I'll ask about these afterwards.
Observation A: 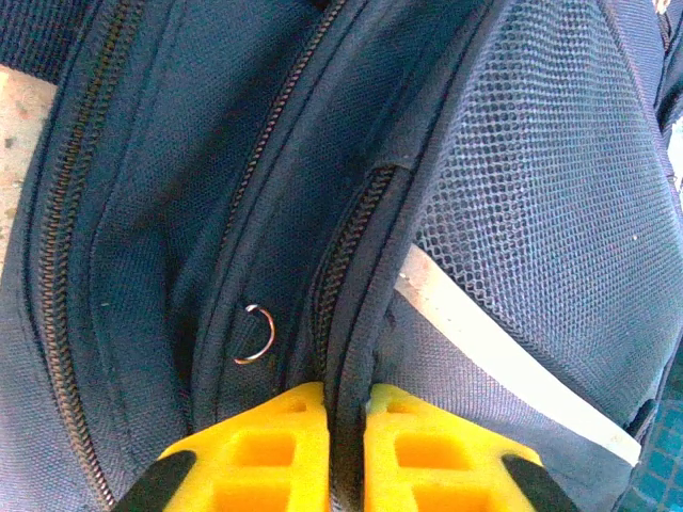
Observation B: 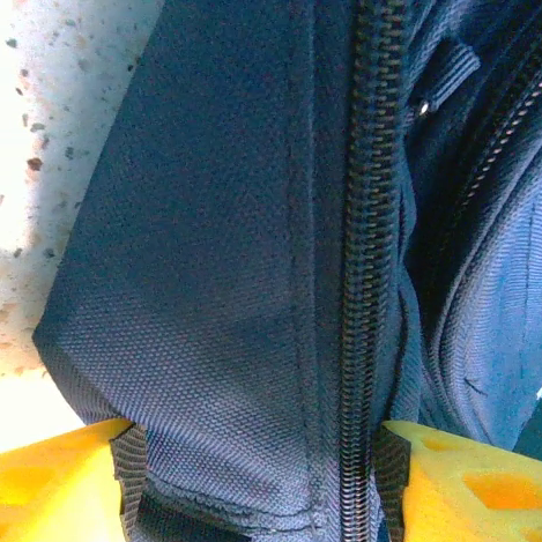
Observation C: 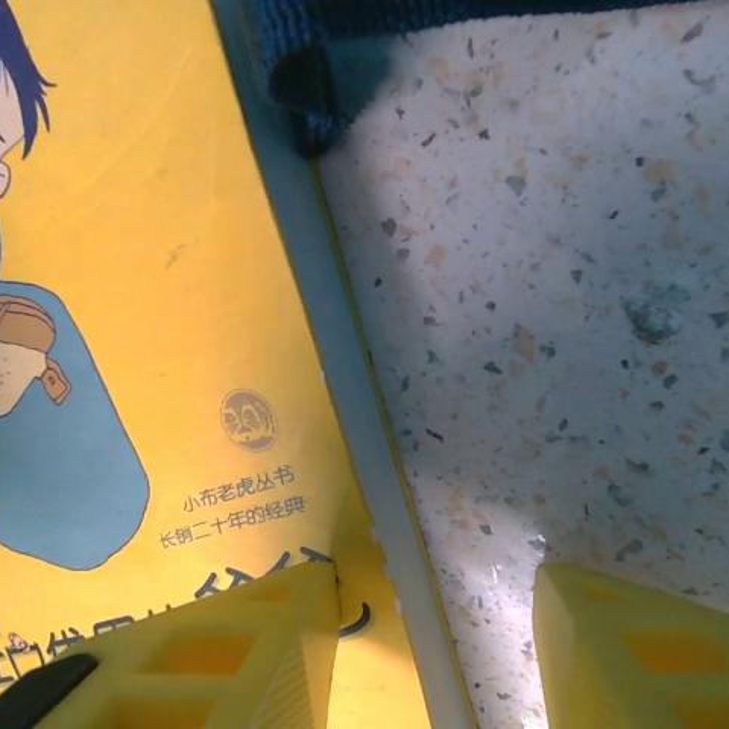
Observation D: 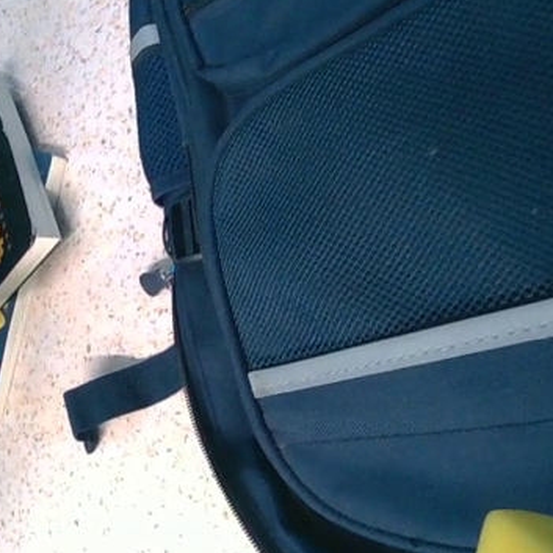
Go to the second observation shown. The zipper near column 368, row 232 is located 2 in from the end effector's fingertips.
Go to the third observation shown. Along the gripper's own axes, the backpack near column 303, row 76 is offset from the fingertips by 1 in left, 3 in up and 1 in forward.
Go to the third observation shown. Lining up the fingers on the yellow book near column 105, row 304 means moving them 2 in left and 2 in up.
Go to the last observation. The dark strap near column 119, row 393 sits 9 in from the gripper's fingertips.
